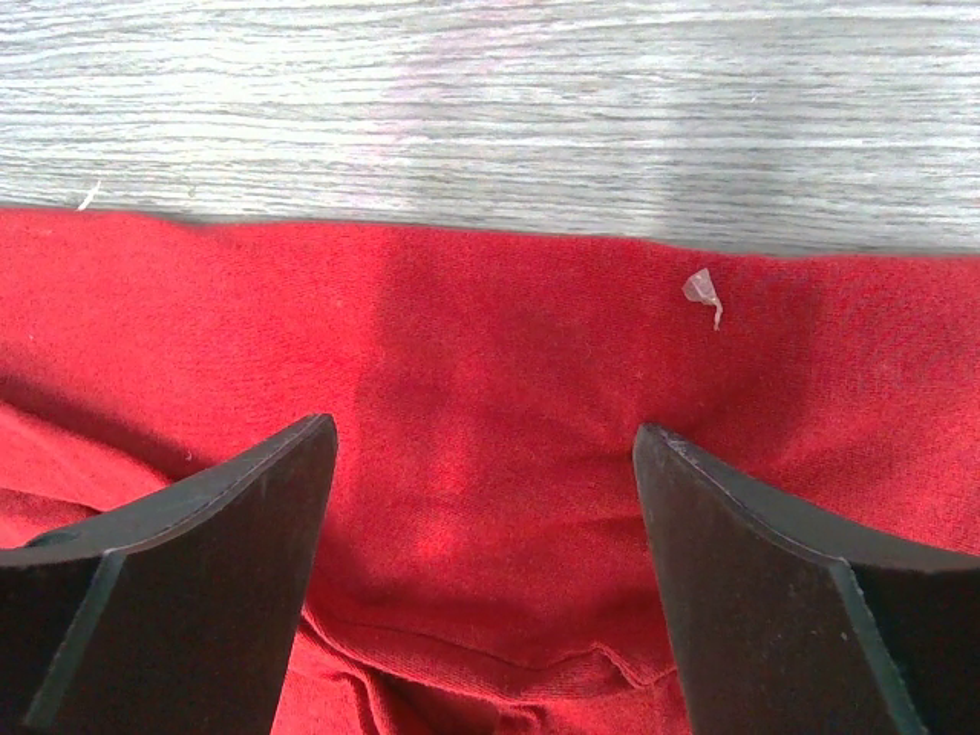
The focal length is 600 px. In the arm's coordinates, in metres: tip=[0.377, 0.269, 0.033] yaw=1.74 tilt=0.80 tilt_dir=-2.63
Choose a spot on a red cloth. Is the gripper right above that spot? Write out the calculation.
Red cloth: at (487, 368)
Going straight down, the gripper lands at: (491, 431)
Offset right in the image ≈ -0.001 m
Offset up in the image ≈ 0.016 m
Image right, in the arm's axes = (cos(yaw), sin(yaw)) = (cos(1.74), sin(1.74)) = (-0.168, 0.986)
Image up, in the arm's axes = (-sin(yaw), cos(yaw)) = (-0.986, -0.168)
Move = offset right · image right + offset up · image up = -0.001 · (-0.168, 0.986) + 0.016 · (-0.986, -0.168) = (-0.016, -0.004) m
Target = tip + move = (0.377, 0.269) + (-0.016, -0.004) = (0.361, 0.265) m
Length of the move = √((-0.016)² + (-0.004)²) = 0.016 m
Lined up (within 0.02 m)? 0.016 < 0.02, so yes
